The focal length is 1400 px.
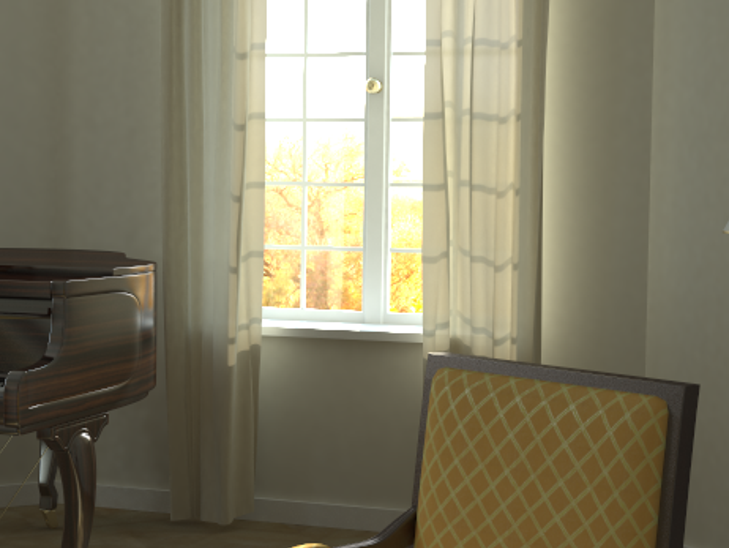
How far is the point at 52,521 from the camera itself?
5.96 m

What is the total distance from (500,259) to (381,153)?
94 cm

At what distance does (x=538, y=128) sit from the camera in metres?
5.53

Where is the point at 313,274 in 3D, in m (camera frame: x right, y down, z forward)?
(-0.23, 0.00, 6.37)

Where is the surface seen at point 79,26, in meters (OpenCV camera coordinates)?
(-1.28, -1.11, 6.34)

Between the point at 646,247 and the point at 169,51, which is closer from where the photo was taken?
the point at 646,247

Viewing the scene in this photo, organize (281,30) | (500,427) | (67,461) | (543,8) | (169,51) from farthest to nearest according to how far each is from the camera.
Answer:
(281,30)
(169,51)
(543,8)
(67,461)
(500,427)

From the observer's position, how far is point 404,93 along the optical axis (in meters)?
6.19

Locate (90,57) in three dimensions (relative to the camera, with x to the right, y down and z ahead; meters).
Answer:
(-1.23, -0.97, 6.33)

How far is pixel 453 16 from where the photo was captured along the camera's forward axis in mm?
5664

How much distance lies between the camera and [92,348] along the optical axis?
4.34m

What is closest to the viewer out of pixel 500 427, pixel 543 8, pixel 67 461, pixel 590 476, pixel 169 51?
pixel 590 476

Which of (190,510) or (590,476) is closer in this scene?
(590,476)

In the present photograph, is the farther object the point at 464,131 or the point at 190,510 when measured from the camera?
the point at 190,510

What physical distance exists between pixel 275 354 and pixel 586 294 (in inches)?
54.8

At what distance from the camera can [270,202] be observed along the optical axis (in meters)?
6.42

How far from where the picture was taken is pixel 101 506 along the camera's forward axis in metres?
6.40

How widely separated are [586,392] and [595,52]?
3209 millimetres

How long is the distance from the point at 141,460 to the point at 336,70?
1963 millimetres

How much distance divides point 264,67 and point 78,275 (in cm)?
170

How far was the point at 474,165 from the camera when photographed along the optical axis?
5.60 meters

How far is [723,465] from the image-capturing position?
5.17 meters

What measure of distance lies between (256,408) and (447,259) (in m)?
1.06
